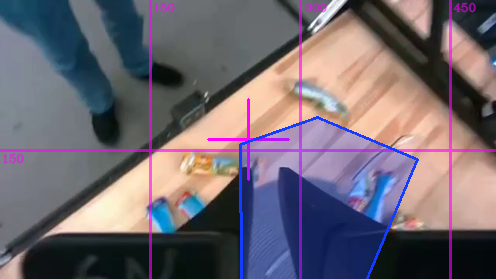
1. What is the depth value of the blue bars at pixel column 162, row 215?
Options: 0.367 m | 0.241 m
0.367 m
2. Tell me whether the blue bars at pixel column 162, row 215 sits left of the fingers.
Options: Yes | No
Yes
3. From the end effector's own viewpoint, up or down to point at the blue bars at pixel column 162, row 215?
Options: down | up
down
